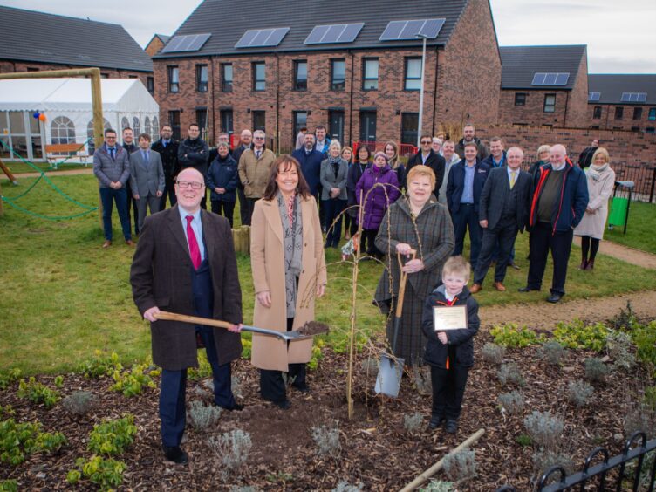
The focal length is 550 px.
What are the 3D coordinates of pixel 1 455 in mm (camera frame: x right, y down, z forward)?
(-2402, 1542, 4047)

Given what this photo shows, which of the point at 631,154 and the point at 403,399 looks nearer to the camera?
the point at 403,399

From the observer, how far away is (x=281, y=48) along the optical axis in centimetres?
3293

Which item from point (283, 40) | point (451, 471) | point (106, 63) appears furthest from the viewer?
point (106, 63)

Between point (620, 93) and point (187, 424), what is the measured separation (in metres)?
66.9

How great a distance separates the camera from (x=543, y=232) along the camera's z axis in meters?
8.15

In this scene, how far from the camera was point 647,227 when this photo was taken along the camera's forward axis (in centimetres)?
1407

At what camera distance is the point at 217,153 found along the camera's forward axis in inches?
429

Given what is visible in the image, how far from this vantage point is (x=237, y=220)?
1362 cm

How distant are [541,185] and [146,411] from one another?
617 cm

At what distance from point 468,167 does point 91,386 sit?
21.5 feet

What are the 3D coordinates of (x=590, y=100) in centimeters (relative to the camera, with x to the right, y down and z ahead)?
(2884, -1598, 6078)

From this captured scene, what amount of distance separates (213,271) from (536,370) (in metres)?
3.64

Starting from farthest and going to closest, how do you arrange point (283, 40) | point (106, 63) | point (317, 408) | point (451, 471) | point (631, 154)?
1. point (106, 63)
2. point (283, 40)
3. point (631, 154)
4. point (317, 408)
5. point (451, 471)

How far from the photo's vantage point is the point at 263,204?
468 centimetres

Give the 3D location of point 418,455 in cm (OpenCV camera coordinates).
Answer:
(70, 162, 425)

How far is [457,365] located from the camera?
4.32 m

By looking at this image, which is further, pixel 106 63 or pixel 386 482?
pixel 106 63

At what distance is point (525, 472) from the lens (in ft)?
13.4

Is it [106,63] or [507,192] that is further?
[106,63]

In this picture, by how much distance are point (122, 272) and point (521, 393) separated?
6.67 meters

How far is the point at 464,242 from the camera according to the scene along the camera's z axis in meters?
11.9

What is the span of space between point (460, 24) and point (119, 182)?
2439 cm
